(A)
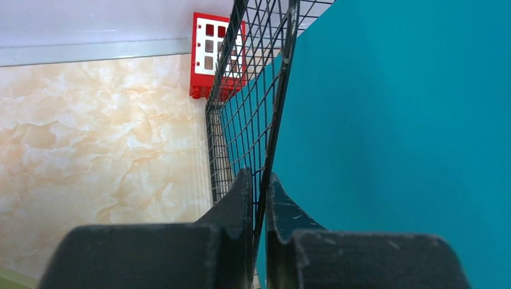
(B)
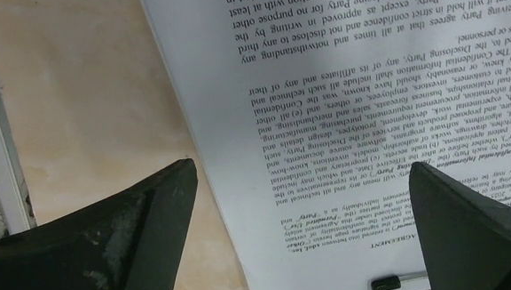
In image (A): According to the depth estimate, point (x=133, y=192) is 0.278m from the camera.
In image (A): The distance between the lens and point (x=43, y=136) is 0.266m.
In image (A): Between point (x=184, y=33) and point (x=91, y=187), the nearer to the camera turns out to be point (x=91, y=187).
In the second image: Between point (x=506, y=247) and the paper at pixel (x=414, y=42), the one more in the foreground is point (x=506, y=247).
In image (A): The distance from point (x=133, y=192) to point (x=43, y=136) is 0.108m.
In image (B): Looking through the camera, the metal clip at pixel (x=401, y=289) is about 0.216m away.
